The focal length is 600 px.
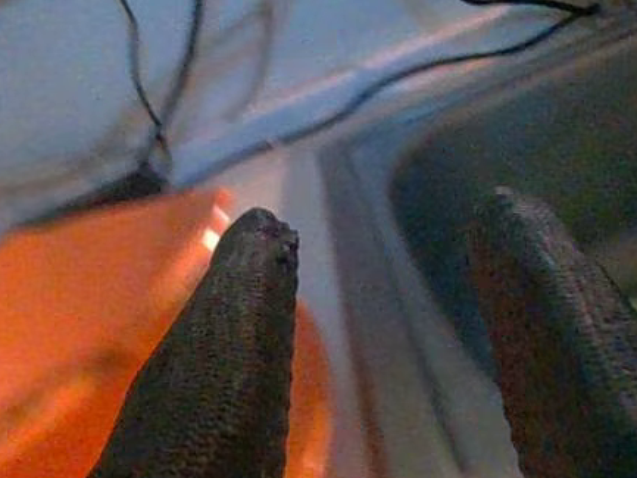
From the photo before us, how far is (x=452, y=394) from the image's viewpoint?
0.601 ft

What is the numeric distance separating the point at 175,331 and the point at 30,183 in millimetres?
492

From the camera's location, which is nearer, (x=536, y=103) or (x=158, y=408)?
(x=158, y=408)

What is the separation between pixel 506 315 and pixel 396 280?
17.1cm

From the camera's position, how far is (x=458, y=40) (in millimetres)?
481

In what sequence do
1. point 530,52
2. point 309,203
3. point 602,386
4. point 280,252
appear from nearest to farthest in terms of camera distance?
point 602,386, point 280,252, point 309,203, point 530,52

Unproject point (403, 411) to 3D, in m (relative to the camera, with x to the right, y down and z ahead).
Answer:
(0.026, 0.053, 0.183)

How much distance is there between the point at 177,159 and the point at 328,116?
134mm

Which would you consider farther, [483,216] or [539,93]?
[539,93]

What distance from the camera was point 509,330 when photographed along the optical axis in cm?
8.3

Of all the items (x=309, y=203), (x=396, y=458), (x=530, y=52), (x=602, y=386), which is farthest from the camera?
(x=530, y=52)

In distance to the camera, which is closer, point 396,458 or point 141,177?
point 396,458

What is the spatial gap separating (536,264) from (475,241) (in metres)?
0.021

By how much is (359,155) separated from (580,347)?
354mm

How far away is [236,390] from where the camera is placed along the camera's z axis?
65mm

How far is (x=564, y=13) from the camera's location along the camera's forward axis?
1.527 feet

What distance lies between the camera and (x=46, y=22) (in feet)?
1.483

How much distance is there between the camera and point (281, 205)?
391 mm

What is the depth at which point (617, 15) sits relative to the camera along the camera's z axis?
1.413ft

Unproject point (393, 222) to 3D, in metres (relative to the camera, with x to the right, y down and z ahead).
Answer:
(0.040, -0.008, 0.312)

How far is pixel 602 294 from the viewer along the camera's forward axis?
0.227 feet

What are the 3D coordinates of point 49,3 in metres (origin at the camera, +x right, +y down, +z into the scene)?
(-0.207, -0.181, 0.446)
